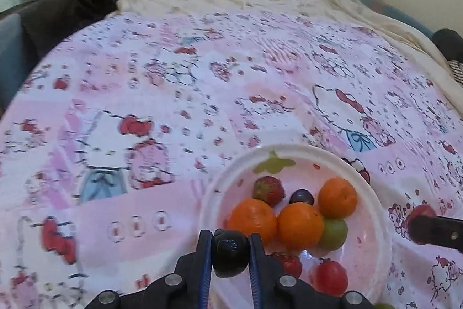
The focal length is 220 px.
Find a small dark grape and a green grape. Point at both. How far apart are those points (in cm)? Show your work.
Small dark grape: at (230, 256), depth ≈ 10.8 cm
Green grape: at (334, 234), depth ≈ 18.4 cm
Difference in the image plane ≈ 9.8 cm
Depth difference = 18.4 − 10.8 = 7.6 cm
Straight-line distance = √(difference in the image plane² + depth difference²) = √(9.8² + 7.6²) = 12.4 cm
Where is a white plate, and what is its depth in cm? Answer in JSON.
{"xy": [382, 235], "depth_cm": 18.8}
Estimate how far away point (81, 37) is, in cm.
27.8
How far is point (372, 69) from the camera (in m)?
0.40
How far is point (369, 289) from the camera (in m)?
0.16
